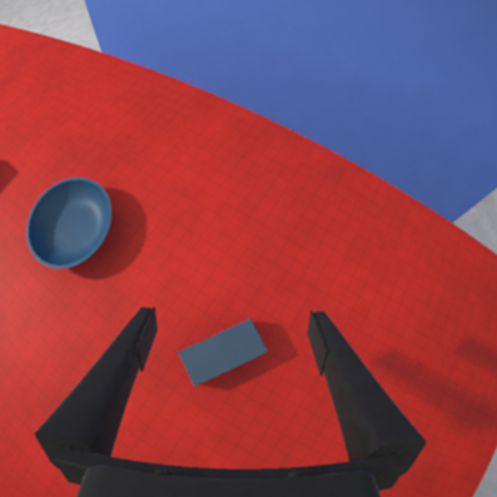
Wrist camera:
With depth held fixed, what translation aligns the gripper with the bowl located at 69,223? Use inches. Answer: left by 6.2 and up by 0.4
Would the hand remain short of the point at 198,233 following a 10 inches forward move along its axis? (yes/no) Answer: No
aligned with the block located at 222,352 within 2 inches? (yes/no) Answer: No
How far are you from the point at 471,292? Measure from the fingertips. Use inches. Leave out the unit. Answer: 10.3
